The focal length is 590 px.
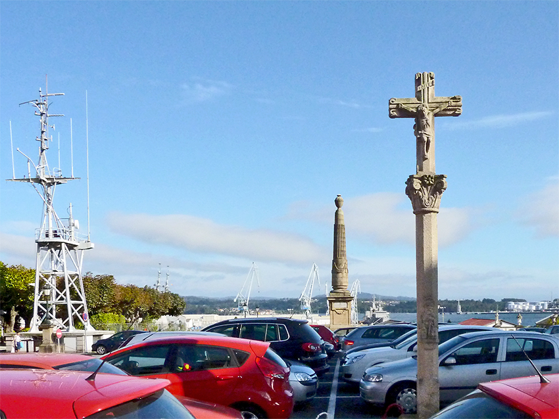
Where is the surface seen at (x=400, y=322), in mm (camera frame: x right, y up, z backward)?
(5592, -5198, -27266)

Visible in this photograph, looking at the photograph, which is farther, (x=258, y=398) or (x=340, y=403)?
(x=340, y=403)

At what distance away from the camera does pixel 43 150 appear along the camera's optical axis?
1545 inches

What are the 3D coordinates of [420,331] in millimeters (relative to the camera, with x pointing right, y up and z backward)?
(2233, -1942, -9367)

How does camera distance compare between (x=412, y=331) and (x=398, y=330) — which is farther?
(x=398, y=330)

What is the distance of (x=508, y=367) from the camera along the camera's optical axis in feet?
33.7

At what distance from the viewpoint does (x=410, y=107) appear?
32.3ft

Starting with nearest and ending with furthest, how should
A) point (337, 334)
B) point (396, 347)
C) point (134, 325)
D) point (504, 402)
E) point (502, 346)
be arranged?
point (504, 402), point (502, 346), point (396, 347), point (337, 334), point (134, 325)

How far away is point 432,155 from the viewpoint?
9.80 m

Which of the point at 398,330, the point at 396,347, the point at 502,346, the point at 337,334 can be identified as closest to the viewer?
the point at 502,346

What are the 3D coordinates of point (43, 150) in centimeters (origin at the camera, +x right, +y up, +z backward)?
(-1568, 395, -3925)

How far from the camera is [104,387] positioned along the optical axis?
4.18 m

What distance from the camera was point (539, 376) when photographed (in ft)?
14.6

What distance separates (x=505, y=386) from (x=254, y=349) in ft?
16.0

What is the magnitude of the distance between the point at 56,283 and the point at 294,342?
3901 centimetres

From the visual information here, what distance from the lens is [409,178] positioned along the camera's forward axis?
977cm

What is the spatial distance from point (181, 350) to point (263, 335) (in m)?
4.98

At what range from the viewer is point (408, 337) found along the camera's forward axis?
15.3 metres

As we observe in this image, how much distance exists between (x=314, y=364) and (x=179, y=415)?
9019 mm

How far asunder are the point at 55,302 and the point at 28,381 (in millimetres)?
37118

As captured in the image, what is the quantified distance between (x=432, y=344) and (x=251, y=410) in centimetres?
309

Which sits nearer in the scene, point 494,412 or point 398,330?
point 494,412

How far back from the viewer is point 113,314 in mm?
52062
